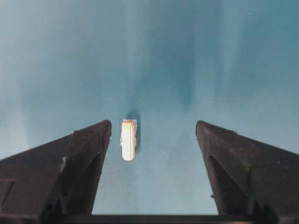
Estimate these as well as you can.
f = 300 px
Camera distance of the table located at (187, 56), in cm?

16.7 cm

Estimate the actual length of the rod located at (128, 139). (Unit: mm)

24 mm

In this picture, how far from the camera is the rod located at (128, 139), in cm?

17.2 cm

